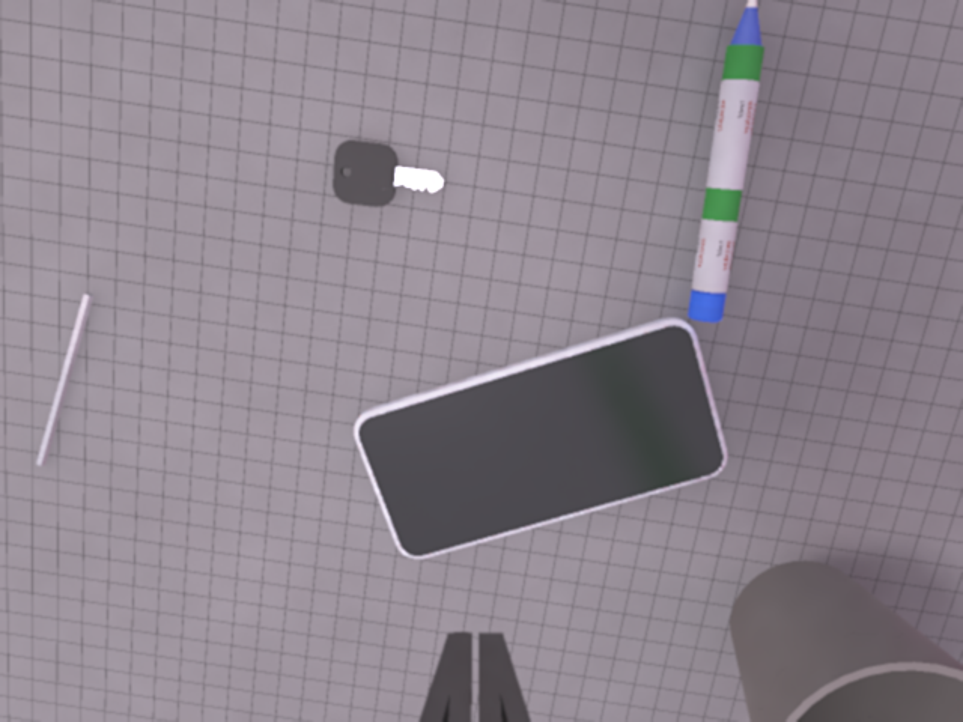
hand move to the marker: 9.4cm to the right / 6.5cm up / 18.4cm forward.
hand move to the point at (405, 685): 3.4cm to the left / 17.2cm down / 18.9cm forward.
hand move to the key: 4.0cm to the left / 6.2cm up / 19.9cm forward.
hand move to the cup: 12.5cm to the right / 9.3cm down / 11.6cm forward.
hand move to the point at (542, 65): 2.5cm to the right / 10.3cm up / 20.3cm forward.
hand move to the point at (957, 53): 17.9cm to the right / 10.7cm up / 19.7cm forward.
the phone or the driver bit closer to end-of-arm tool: The phone.
